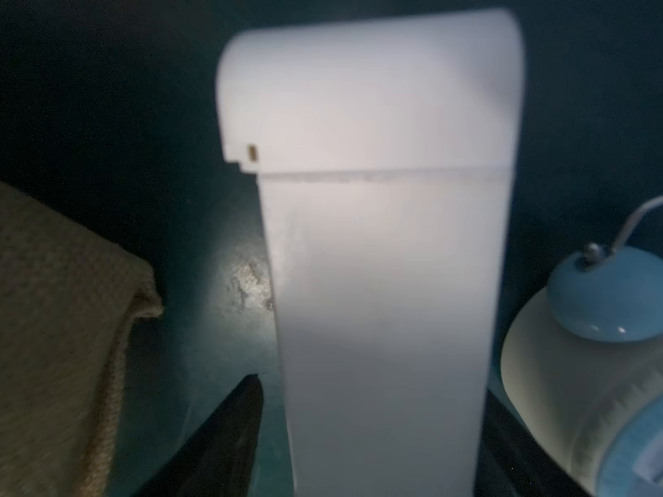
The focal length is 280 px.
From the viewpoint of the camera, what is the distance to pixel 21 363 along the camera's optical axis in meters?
0.073

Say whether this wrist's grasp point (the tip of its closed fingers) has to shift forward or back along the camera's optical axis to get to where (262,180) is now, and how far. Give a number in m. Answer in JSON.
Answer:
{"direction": "back", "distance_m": 0.046}

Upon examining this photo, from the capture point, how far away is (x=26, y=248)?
75 mm

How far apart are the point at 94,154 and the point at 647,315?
7.73 inches

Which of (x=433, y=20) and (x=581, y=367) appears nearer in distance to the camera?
(x=433, y=20)

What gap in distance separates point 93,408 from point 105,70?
11.1cm

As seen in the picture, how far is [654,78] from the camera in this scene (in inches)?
3.58

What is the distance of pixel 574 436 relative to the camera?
0.086m

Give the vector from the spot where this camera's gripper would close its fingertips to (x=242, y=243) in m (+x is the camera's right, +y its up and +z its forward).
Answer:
(-0.044, 0.051, 0.025)

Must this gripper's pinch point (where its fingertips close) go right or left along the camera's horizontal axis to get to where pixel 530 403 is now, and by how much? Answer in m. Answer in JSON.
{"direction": "right", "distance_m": 0.071}

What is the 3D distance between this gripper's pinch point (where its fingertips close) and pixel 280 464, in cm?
9.2

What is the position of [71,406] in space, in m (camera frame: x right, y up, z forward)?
(-0.078, -0.044, 0.090)

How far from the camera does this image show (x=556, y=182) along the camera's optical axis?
104 millimetres

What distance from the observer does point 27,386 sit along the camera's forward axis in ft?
0.247

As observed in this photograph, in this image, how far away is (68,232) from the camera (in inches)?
3.55

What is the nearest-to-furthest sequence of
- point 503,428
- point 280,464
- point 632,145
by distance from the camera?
1. point 503,428
2. point 632,145
3. point 280,464

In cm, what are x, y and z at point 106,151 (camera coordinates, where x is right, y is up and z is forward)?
(-8.7, 3.5, 11.3)

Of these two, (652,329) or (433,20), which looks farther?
(652,329)

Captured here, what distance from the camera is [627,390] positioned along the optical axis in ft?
0.257

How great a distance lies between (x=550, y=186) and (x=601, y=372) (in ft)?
0.208

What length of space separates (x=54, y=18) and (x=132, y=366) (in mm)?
135

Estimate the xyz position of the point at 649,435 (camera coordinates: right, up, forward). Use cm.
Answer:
(9.1, -5.0, 7.5)

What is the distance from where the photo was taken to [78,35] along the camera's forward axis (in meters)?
0.102

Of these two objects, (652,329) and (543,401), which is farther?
(543,401)

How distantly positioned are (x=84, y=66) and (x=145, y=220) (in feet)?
0.177

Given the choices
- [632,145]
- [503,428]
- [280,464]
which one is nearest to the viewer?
[503,428]

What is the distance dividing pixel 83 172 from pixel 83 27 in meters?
0.047
